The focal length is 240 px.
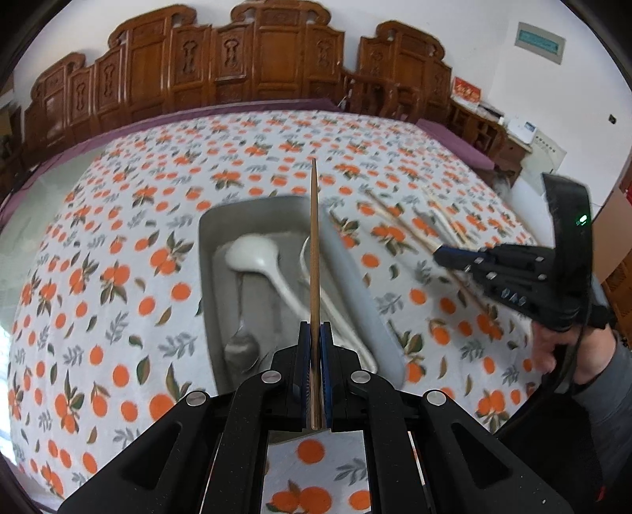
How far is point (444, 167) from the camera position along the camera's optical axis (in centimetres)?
50.0

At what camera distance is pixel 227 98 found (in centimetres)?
95.0

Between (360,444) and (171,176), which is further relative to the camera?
(171,176)

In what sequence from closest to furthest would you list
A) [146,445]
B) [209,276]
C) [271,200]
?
1. [146,445]
2. [209,276]
3. [271,200]

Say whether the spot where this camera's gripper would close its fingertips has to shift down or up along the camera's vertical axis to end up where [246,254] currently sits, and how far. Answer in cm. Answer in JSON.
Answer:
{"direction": "up", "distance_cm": 4.8}

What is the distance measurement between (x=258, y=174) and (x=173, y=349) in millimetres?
284

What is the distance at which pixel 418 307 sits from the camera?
0.793 feet

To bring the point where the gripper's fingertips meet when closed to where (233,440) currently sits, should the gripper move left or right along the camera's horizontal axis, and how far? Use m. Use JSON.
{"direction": "left", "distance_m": 0.021}

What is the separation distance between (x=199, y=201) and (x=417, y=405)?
333 millimetres

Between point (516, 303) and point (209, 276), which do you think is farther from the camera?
point (209, 276)

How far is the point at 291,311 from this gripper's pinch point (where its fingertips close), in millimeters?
90

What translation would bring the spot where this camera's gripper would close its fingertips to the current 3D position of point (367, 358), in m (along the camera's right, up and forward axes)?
(0.044, -0.041, 0.063)

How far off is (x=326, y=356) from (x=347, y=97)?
1240 mm

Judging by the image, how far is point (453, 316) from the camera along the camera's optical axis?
0.24 metres

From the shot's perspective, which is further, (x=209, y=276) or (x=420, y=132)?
(x=420, y=132)

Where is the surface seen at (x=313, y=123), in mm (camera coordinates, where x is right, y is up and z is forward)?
(-6, 366, 536)

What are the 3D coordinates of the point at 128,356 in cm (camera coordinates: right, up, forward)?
(-17.2, -8.1, 16.4)

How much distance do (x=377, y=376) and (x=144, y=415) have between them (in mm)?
193

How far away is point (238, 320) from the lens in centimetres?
20.4

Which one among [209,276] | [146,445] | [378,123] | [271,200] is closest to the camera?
[146,445]

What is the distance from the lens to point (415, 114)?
74.0 cm

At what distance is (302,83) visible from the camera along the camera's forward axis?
3.284 feet

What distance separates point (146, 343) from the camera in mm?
176

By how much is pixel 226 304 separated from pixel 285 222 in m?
0.11

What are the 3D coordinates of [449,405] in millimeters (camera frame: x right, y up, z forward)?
(43, -44, 60)

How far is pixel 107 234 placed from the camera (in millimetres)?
244

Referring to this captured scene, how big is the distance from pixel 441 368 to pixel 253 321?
18.4 centimetres
